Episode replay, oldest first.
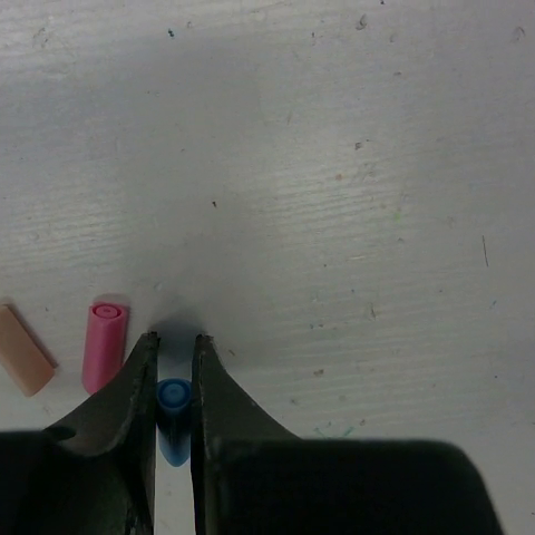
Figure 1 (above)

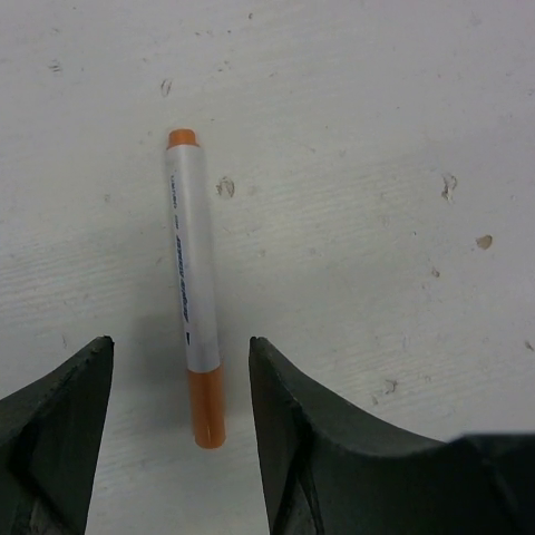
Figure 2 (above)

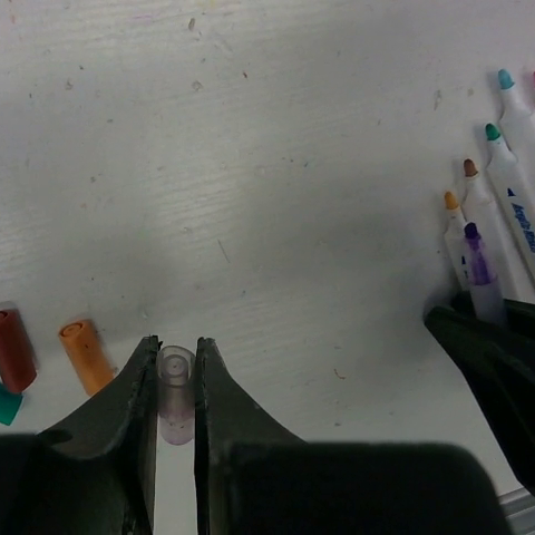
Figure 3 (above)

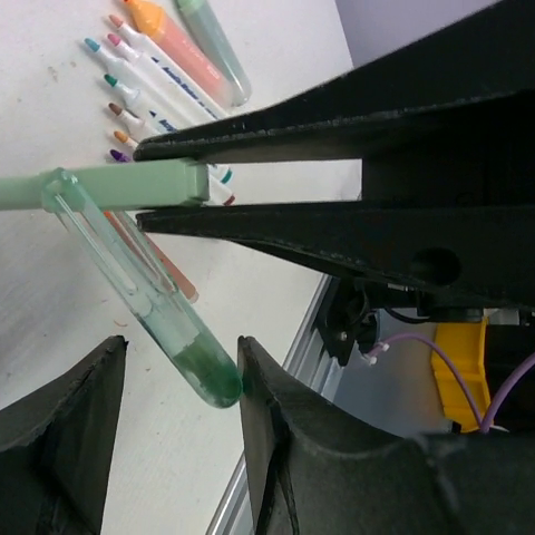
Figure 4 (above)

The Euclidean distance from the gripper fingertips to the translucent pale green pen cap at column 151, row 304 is 37mm.
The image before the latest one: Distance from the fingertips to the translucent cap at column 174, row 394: 25mm.
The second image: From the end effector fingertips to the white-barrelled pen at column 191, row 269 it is 35mm.
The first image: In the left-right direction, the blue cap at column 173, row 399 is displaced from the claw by 2mm to the left.
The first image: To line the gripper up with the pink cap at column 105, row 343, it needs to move 27mm to the left.
